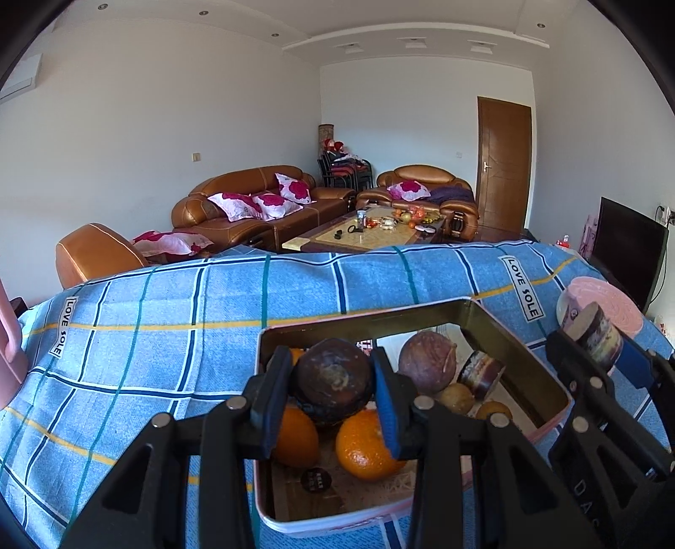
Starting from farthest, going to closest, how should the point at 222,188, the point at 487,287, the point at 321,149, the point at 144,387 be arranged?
the point at 321,149 > the point at 222,188 > the point at 487,287 > the point at 144,387

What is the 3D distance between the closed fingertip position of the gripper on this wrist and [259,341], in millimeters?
75

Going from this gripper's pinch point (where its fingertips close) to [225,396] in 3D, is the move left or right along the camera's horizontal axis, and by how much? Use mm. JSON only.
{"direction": "left", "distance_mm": 87}

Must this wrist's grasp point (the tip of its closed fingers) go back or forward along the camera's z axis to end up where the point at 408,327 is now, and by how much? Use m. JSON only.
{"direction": "forward", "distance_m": 0.104}

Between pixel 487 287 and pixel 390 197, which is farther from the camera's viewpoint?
pixel 390 197

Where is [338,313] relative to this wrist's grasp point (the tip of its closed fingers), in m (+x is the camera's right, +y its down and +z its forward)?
(0.009, -0.010, 0.120)

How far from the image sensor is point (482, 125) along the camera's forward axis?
2771 mm

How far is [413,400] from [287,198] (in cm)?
283.7

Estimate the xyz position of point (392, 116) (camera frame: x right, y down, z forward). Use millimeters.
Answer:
(982, -2689, 3295)

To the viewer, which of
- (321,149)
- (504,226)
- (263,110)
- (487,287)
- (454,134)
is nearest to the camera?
(487,287)

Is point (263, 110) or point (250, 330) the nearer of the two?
point (250, 330)

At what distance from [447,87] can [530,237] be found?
101.49 inches

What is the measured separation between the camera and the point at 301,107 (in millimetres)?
3230

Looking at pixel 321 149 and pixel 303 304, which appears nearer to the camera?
pixel 303 304

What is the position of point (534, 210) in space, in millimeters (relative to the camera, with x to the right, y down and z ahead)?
(3056, -1164, 2828)

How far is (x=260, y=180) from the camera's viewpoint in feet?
8.600

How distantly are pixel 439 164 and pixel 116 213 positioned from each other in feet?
13.371

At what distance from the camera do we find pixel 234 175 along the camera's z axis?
7.868ft

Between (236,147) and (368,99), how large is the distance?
2.344m

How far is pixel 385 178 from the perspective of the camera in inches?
133.70

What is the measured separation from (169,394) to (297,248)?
1274 millimetres

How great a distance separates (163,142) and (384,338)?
2584mm

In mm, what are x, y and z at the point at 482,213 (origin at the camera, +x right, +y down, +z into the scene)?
(2362, -1172, 3372)

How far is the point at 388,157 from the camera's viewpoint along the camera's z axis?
361.3cm

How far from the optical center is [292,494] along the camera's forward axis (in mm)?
119

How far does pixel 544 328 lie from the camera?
229 mm

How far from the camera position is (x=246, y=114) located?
2.464 meters
